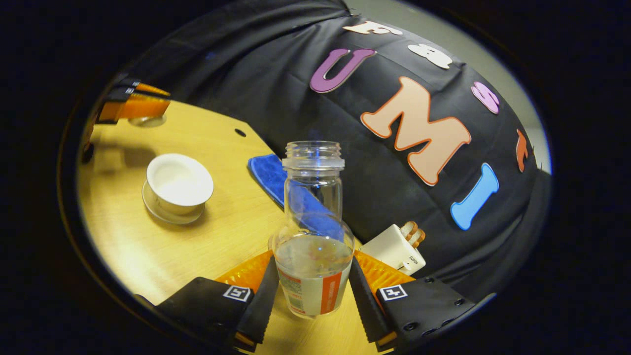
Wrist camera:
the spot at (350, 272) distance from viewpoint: 0.105 meters
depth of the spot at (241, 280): 0.077 meters
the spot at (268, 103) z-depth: 0.664 meters
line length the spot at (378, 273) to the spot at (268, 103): 0.819 meters
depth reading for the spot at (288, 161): 0.093 meters
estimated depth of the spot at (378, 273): 0.086 meters
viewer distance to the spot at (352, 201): 0.549 meters
